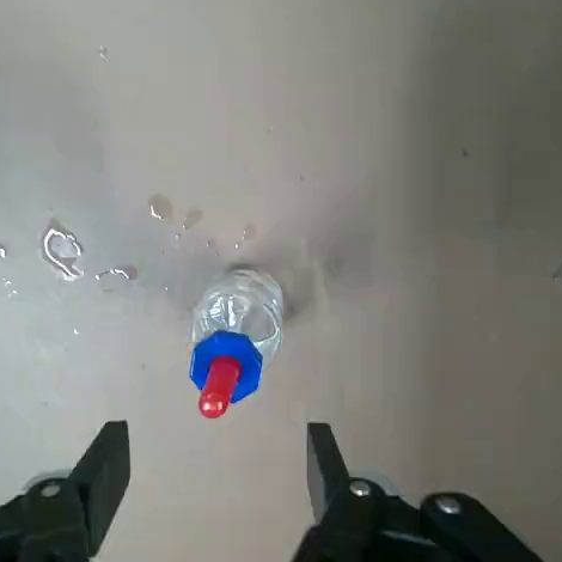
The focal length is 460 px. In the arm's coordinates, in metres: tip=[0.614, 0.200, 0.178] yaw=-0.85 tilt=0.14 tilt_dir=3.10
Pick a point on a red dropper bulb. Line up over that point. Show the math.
Red dropper bulb: pixel (219, 389)
Where the gripper would land: (242, 359)
Error right in the picture: about -0.007 m
Error up in the picture: about -0.005 m
Picture right, in the arm's axes = (cos(yaw), sin(yaw)) = (cos(-0.85), sin(-0.85)) = (0.660, -0.751)
Picture up, in the arm's axes = (-sin(yaw), cos(yaw)) = (0.751, 0.660)
Move = error right * picture right + error up * picture up = -0.007 * (0.660, -0.751) + (-0.005) * (0.751, 0.660) = (-0.008, 0.002) m
Target = tip + move = (0.614, 0.200) + (-0.008, 0.002) = (0.606, 0.202) m
Length of the move = sqrt((-0.008)^2 + 0.002^2) = 0.008 m
Lined up before the move (within 0.02 m)? 0.008 < 0.02, so yes
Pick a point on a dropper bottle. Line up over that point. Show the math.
Dropper bottle: pixel (238, 313)
Where the gripper would land: (242, 359)
Error right in the picture: about -0.006 m
Error up in the picture: about 0.012 m
Picture right, in the arm's axes = (cos(yaw), sin(yaw)) = (cos(-0.85), sin(-0.85)) = (0.660, -0.751)
Picture up, in the arm's axes = (-sin(yaw), cos(yaw)) = (0.751, 0.660)
Move = error right * picture right + error up * picture up = -0.006 * (0.660, -0.751) + 0.012 * (0.751, 0.660) = (0.005, 0.012) m
Target = tip + move = (0.614, 0.200) + (0.005, 0.012) = (0.619, 0.212) m
Length of the move = sqrt(0.005^2 + 0.012^2) = 0.013 m
Lined up before the move (within 0.02 m)? 0.013 < 0.02, so yes
